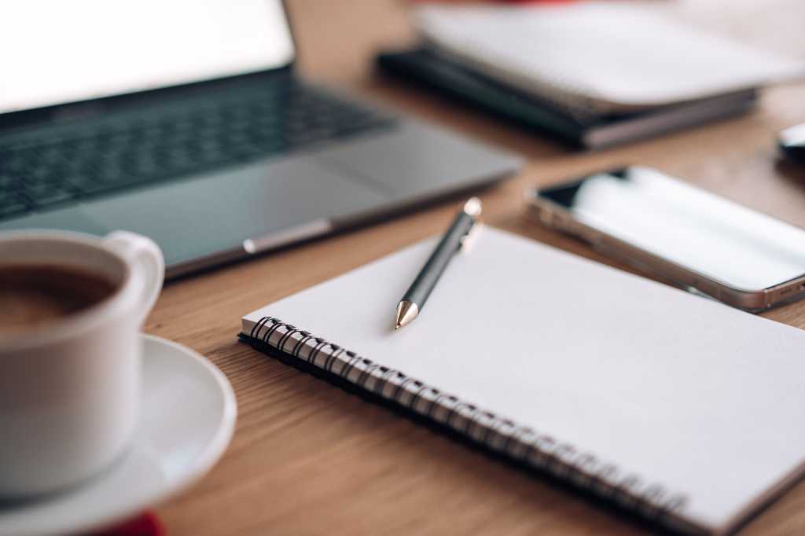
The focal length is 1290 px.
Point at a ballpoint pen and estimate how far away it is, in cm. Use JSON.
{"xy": [436, 263], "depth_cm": 59.2}
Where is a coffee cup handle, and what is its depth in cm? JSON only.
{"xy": [142, 259], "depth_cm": 47.9}
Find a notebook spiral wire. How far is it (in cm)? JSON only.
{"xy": [475, 423], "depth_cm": 49.8}
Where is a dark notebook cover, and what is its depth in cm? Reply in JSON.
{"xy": [547, 108], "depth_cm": 80.7}
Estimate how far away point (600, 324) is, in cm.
55.8
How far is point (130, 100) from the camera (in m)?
0.750
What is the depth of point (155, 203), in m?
0.648
